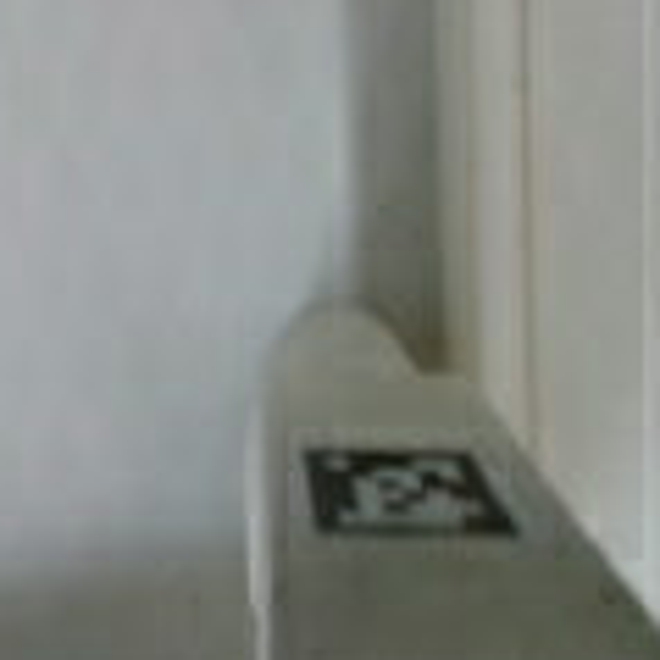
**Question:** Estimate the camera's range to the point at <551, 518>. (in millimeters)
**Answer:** I'd say 92 millimeters.

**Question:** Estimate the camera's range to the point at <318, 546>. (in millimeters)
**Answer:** I'd say 85 millimeters.

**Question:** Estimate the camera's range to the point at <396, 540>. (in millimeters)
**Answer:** I'd say 86 millimeters.

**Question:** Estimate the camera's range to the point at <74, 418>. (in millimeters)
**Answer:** I'd say 150 millimeters.

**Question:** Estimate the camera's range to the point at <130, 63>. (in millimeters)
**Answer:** I'd say 146 millimeters.

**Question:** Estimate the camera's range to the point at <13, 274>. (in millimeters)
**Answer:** I'd say 147 millimeters.

